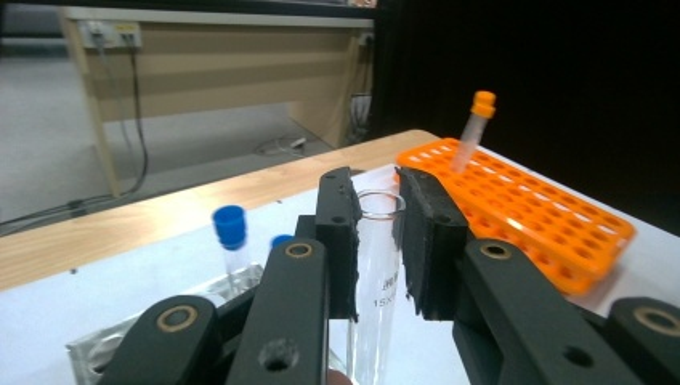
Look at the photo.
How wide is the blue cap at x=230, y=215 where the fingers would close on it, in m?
0.014 meters
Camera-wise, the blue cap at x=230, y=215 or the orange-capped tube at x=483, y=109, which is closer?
the blue cap
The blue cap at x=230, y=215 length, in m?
0.022 meters
